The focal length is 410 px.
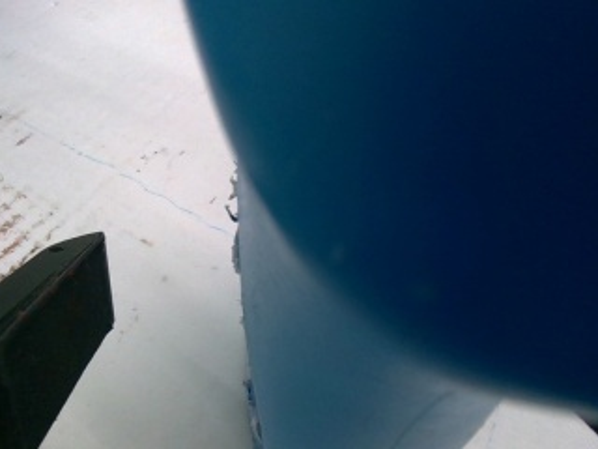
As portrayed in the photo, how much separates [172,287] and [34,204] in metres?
0.092

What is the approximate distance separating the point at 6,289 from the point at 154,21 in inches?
11.84

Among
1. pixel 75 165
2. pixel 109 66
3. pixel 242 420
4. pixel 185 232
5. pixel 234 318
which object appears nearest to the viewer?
pixel 242 420

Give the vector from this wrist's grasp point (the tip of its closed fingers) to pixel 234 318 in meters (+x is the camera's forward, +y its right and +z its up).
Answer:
(0.055, -0.025, -0.033)

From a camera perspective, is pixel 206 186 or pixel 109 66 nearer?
pixel 206 186

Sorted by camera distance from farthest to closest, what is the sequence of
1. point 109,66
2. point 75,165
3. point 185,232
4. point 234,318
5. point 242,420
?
point 109,66 → point 75,165 → point 185,232 → point 234,318 → point 242,420

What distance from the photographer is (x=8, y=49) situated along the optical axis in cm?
28.1

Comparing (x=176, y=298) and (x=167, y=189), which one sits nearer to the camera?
(x=176, y=298)

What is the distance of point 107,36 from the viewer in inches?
11.56

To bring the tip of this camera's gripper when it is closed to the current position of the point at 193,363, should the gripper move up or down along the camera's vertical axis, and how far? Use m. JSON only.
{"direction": "down", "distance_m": 0.048}

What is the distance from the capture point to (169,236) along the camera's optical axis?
18.9 cm

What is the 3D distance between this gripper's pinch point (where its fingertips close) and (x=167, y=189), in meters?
0.117

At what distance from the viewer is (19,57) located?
27.6 cm

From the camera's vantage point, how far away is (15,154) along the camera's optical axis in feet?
0.713

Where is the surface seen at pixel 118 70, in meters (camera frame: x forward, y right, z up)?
(0.268, -0.124, 0.106)

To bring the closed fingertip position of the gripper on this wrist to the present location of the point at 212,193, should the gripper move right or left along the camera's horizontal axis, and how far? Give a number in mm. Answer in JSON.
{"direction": "left", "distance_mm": 43}

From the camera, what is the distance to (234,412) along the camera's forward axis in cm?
14.5

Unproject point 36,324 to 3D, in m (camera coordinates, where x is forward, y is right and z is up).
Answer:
(0.064, -0.044, -0.017)

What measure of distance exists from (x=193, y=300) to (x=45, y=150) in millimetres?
134

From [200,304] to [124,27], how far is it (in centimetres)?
24.8

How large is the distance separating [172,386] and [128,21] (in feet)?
0.939

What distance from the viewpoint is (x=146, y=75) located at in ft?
0.869

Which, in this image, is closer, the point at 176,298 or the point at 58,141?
the point at 176,298

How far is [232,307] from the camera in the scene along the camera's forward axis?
0.558ft

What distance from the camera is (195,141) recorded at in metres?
0.229

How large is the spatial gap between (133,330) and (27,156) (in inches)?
5.17

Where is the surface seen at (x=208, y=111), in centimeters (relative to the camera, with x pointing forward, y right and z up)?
(24.5, -5.6, 6.9)
